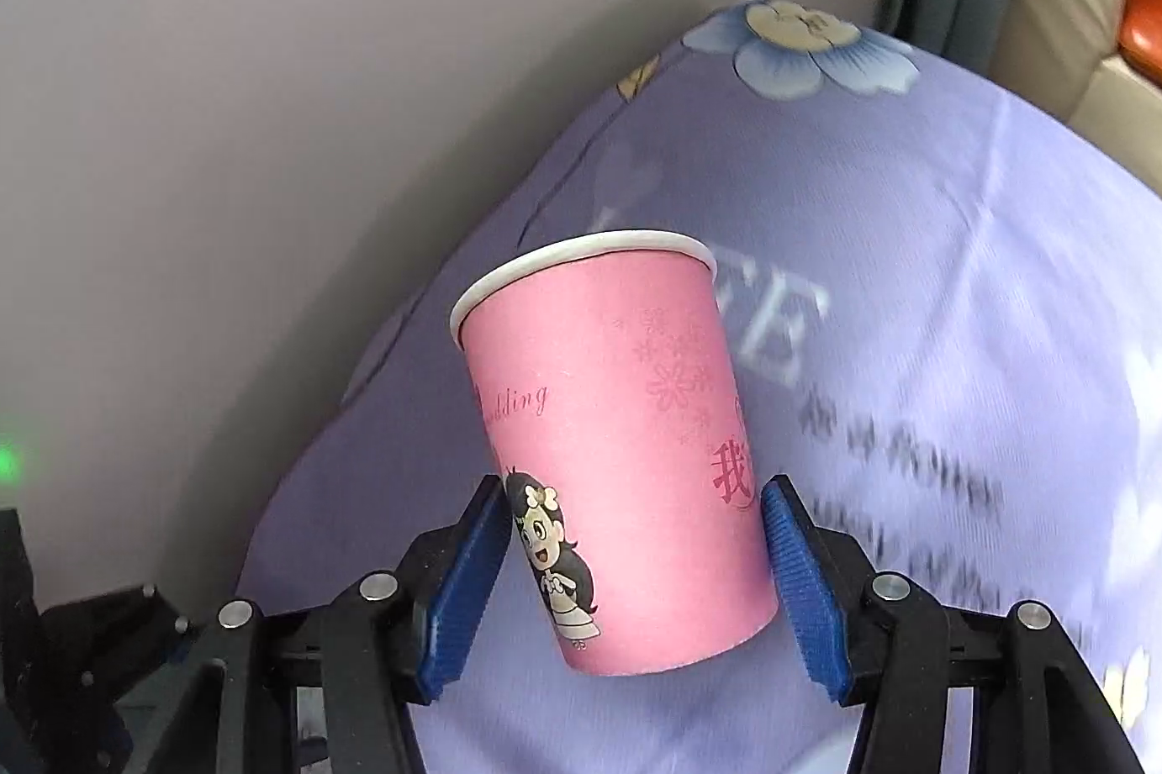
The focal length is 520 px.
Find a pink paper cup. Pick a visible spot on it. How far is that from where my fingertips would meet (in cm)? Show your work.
Where the fingertips would meet: pixel (641, 500), depth ≈ 12.9 cm
Pink paper cup: pixel (595, 352), depth ≈ 9.5 cm
Forward = object depth - fingertip depth = 9.5 - 12.9 = -3.4 cm
Right of the fingertips ≈ -0.9 cm
Down from the fingertips ≈ -3.8 cm
Distance = √(forward² + right² + down²) = √((-3.4)² + (-0.9)² + (-3.8)²) = 5.2 cm
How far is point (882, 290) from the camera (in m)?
0.177
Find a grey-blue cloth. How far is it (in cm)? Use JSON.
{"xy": [992, 360], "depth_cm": 16.0}
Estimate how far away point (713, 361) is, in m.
0.107
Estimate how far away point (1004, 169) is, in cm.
18.6
